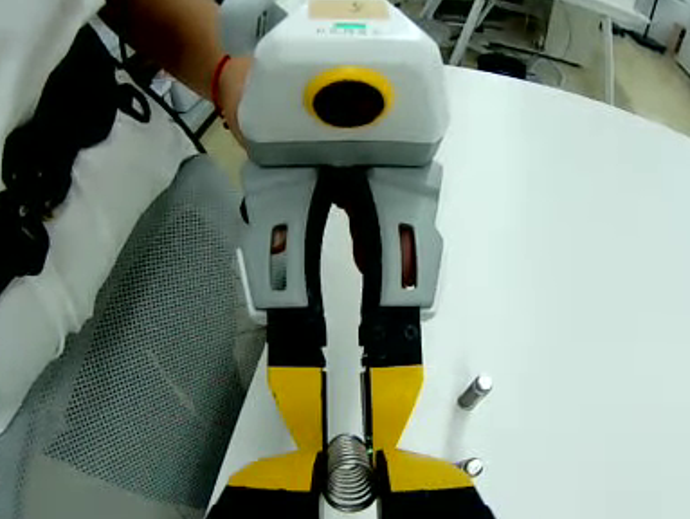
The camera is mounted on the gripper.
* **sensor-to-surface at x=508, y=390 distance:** 0.311 meters
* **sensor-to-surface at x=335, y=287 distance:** 0.389 meters
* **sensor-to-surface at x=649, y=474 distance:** 0.234 meters
